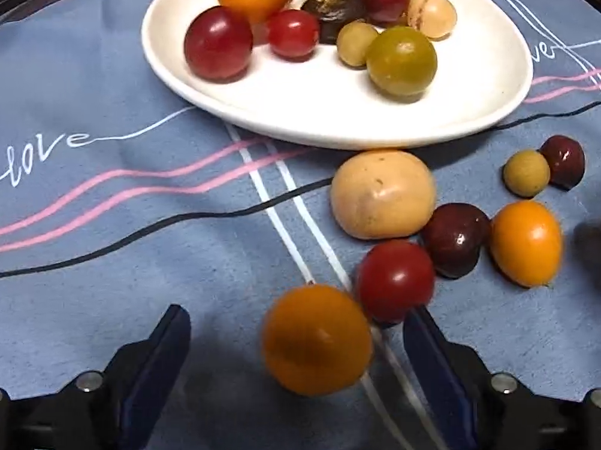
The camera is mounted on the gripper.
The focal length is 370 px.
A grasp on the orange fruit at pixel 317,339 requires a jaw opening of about 1.5 inches.
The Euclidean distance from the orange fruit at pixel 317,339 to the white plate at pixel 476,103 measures 6.6 inches.
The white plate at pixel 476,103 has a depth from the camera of 7.6 inches.
